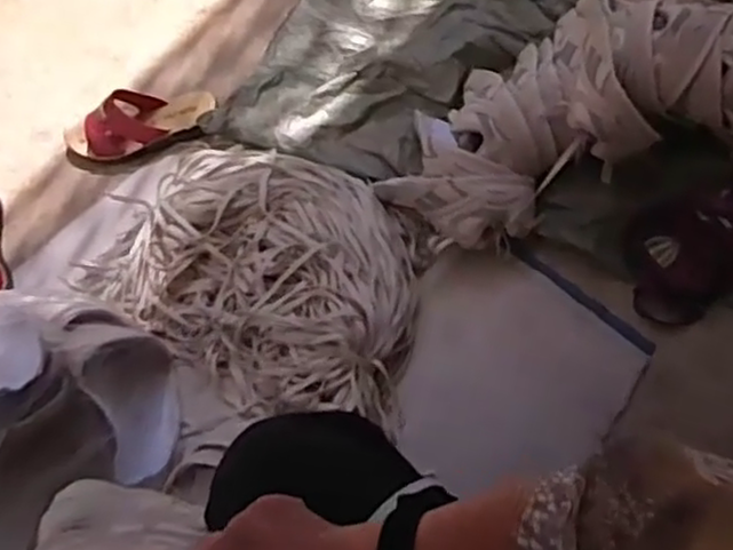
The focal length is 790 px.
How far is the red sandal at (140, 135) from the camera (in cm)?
114.1
